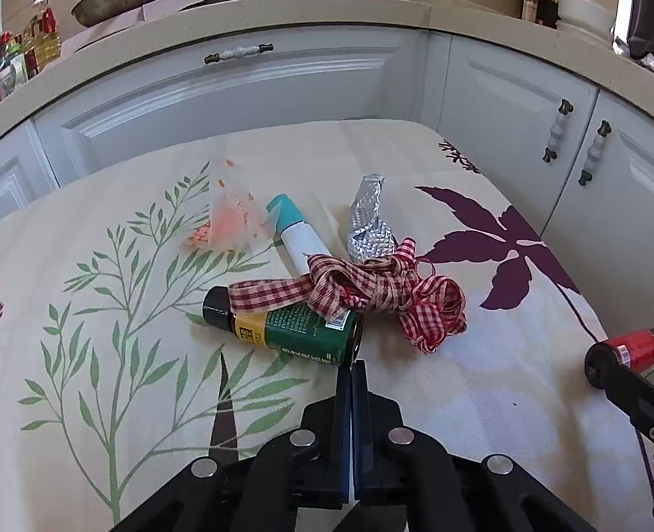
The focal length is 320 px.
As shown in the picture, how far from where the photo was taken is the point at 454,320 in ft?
0.39

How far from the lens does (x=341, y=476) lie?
0.206ft

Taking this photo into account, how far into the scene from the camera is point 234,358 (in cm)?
13.2

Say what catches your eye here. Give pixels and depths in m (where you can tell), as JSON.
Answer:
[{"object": "table", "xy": [90, 445]}, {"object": "checked ribbon", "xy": [372, 286], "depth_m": 0.124}, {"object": "green bottle", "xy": [295, 327], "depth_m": 0.120}]

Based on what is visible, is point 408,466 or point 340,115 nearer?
point 408,466

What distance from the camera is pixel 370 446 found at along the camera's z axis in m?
0.07

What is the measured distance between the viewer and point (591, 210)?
1.222 ft

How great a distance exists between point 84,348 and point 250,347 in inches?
4.07

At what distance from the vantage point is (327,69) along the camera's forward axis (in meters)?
0.53

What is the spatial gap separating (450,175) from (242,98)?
1.425 ft

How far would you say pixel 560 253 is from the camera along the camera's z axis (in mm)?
458

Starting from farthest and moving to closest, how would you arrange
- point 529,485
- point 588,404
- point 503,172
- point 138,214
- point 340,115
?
point 340,115, point 503,172, point 138,214, point 588,404, point 529,485

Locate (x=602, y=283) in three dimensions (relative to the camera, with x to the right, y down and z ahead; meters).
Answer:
(0.464, 0.016, 0.380)

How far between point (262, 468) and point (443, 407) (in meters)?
0.08

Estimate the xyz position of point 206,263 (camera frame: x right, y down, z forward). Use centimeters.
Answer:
(-7.1, -0.3, 17.6)

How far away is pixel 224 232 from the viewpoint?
0.17 m

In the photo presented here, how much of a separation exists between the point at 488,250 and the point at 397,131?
19.4 centimetres

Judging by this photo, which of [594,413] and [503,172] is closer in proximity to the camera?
[594,413]
